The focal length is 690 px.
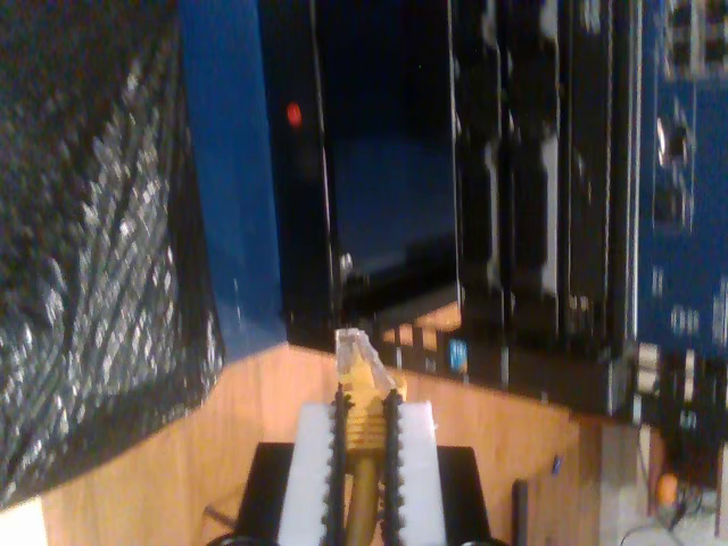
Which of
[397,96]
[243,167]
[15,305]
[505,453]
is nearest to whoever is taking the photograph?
[15,305]

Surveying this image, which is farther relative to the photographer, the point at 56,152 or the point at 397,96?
the point at 397,96

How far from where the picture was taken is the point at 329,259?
41.6 centimetres

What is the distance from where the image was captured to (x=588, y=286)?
314mm

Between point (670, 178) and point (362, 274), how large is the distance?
9.44 inches

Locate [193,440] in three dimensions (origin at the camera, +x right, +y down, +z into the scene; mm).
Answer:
(-334, 318, 1301)

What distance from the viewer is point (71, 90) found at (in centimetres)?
28.3

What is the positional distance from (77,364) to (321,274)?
0.167 meters

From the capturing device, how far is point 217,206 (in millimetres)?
401

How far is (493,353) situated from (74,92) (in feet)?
0.725

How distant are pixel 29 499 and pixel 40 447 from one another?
2.4 centimetres

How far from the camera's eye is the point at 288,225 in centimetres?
42.8

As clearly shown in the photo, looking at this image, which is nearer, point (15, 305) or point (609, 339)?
point (15, 305)

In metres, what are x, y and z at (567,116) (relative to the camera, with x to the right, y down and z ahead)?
(0.085, -0.067, 0.304)

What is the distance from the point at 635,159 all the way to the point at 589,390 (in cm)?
10.4

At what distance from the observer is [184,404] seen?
1.105 ft

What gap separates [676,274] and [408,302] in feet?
0.705

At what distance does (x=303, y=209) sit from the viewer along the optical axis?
0.420 metres

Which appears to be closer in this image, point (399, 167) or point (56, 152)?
point (56, 152)

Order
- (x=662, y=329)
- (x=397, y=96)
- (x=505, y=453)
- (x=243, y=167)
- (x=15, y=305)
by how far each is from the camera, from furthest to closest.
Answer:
1. (x=505, y=453)
2. (x=397, y=96)
3. (x=243, y=167)
4. (x=662, y=329)
5. (x=15, y=305)

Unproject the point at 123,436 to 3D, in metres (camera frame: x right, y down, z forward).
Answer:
(-0.111, 0.074, 0.310)

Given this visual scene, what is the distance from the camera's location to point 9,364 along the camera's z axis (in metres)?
0.264

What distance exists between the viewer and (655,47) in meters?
0.287
